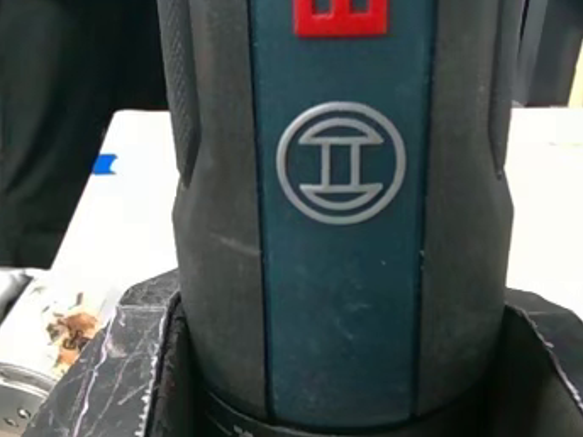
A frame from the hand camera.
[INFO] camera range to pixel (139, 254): 18 inches
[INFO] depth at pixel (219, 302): 3 inches
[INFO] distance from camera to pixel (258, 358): 3 inches
